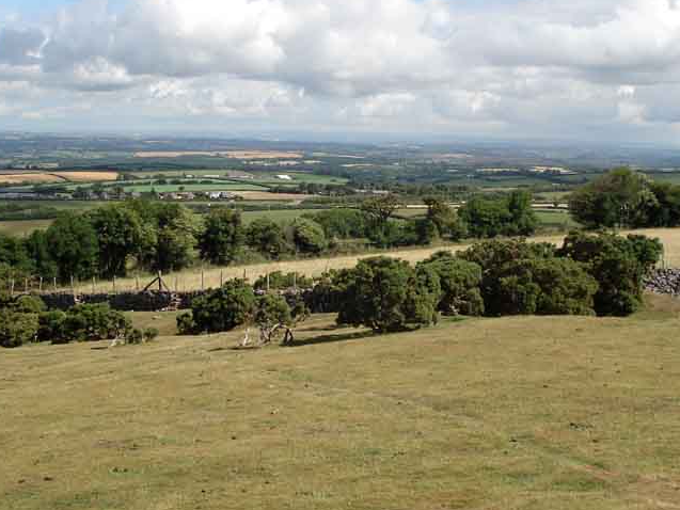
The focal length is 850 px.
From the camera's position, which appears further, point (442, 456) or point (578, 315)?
point (578, 315)

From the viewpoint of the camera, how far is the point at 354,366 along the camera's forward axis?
4607 cm

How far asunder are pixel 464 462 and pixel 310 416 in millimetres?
9071

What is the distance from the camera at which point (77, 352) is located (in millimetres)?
61807

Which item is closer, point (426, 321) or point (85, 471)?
point (85, 471)

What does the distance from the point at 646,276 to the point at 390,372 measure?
4296cm

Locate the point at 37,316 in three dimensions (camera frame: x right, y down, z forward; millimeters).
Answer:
(-26837, 5483, 74980)

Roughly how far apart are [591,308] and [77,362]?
36.8m

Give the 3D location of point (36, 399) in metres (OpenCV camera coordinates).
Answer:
(-15.56, 7.44, 43.16)

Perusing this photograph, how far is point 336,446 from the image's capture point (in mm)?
31482

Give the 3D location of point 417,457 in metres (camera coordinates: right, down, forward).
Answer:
(2.76, 7.16, 29.75)

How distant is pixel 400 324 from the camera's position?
5765cm

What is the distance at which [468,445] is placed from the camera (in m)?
30.8

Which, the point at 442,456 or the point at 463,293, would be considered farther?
the point at 463,293

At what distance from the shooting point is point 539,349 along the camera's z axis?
46.0 meters

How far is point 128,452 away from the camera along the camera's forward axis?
32.6m

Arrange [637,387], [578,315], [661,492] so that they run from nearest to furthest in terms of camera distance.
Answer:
1. [661,492]
2. [637,387]
3. [578,315]

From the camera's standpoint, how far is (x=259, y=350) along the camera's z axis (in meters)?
55.7

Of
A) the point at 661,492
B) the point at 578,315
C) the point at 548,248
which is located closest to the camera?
the point at 661,492

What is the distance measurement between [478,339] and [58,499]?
28.3m

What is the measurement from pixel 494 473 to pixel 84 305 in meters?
52.9

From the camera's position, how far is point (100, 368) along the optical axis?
170 feet

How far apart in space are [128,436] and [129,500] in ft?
25.7
